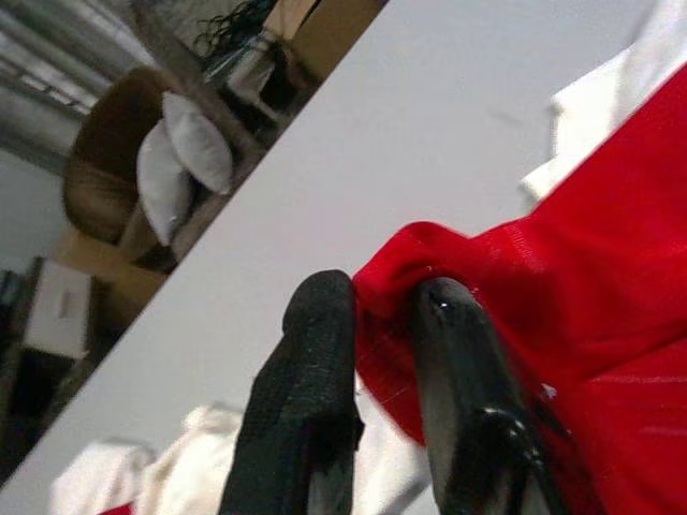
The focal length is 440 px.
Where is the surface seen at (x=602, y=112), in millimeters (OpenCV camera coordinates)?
(137, -79, 235)

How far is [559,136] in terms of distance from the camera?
0.850 ft

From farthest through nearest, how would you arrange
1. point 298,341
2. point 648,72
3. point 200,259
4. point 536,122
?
1. point 200,259
2. point 536,122
3. point 648,72
4. point 298,341

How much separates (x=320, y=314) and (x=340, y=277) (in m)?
0.01

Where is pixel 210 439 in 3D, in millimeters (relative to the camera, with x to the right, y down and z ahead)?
(-89, 118, 286)

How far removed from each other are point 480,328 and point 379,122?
0.37 m

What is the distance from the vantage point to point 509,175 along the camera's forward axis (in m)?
0.28

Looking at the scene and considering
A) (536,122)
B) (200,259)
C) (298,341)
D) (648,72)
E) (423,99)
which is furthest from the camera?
(200,259)

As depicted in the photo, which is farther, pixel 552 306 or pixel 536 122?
pixel 536 122

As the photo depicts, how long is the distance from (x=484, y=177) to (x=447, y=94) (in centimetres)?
10.5

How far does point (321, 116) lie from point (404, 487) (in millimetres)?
390

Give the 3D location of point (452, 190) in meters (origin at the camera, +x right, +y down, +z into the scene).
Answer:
(0.074, -0.048, 0.310)

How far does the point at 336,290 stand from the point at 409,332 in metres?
0.02

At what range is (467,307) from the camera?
0.08 meters

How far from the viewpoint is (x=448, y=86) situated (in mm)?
367

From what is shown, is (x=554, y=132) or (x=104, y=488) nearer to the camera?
(x=554, y=132)

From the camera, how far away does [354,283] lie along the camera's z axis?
95 mm

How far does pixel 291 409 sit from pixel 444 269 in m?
0.05

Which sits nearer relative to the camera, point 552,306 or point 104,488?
point 552,306

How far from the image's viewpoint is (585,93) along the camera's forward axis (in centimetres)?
25.3

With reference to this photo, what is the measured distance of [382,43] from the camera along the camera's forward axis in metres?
0.48

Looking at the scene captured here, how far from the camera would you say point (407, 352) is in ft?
0.32

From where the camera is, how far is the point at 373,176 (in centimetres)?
38.2
